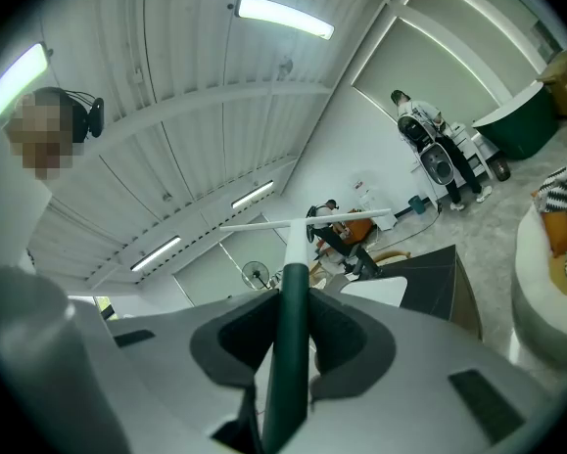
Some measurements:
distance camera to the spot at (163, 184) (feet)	5.7
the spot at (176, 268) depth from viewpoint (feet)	12.2
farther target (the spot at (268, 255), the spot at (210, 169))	spot at (268, 255)
